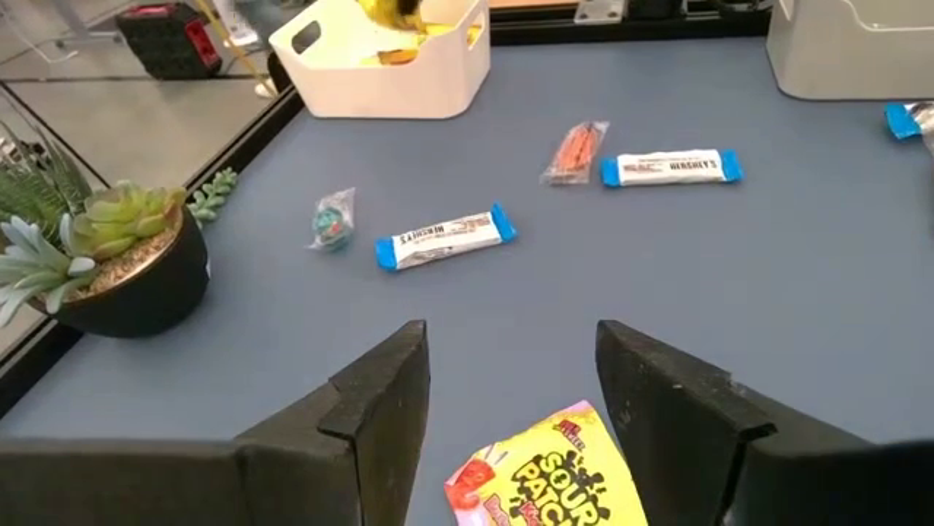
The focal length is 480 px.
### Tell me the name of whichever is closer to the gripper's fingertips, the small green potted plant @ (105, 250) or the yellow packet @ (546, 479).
The yellow packet

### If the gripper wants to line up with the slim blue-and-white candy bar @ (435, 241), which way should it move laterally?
Left

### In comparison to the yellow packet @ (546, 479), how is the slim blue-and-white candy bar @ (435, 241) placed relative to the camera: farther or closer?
Farther

